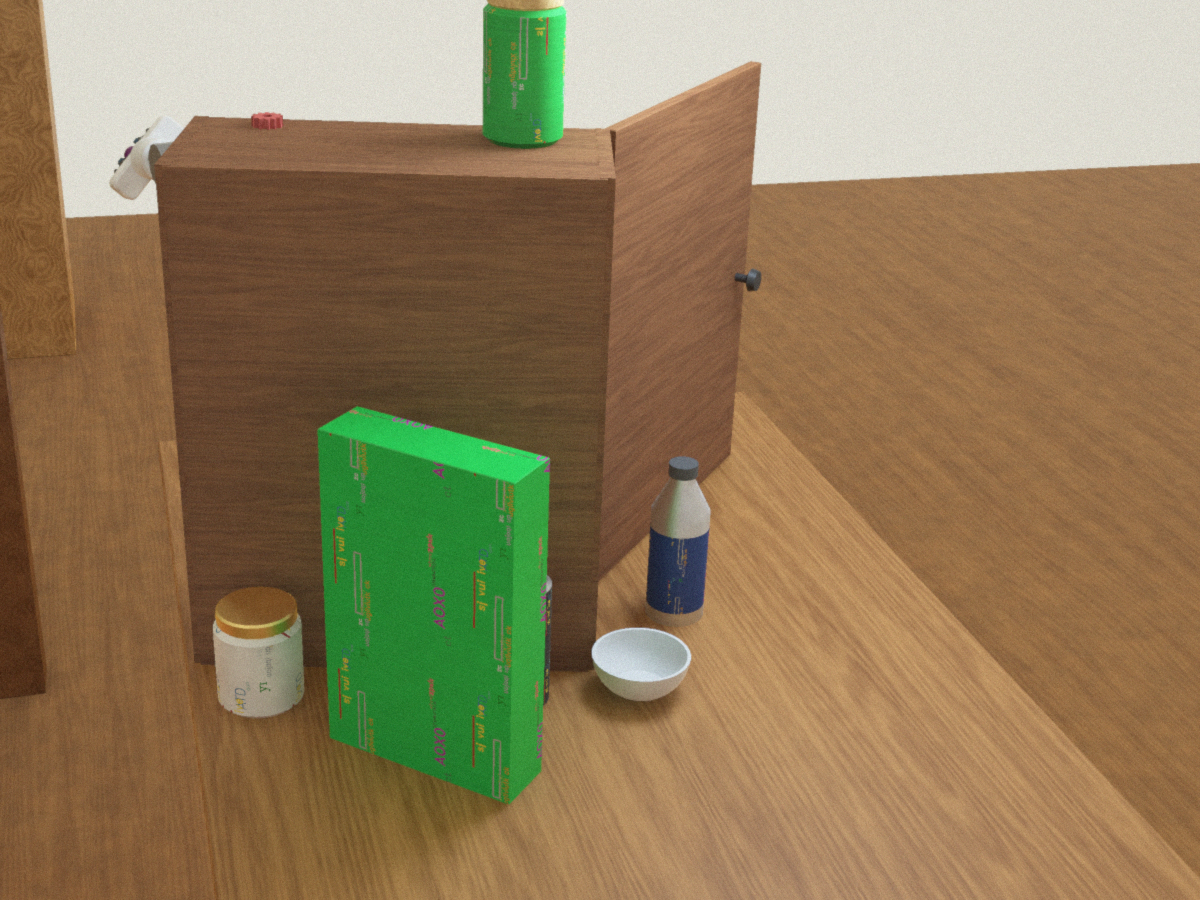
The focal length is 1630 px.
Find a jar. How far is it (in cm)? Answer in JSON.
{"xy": [258, 652], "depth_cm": 148.5}
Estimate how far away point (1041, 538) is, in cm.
391.1
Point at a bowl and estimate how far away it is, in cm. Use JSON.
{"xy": [640, 662], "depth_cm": 161.6}
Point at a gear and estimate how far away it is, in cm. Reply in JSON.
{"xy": [267, 120], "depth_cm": 150.6}
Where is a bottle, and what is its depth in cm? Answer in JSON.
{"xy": [678, 548], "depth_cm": 165.9}
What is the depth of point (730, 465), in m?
2.06
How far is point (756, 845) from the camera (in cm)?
138.2
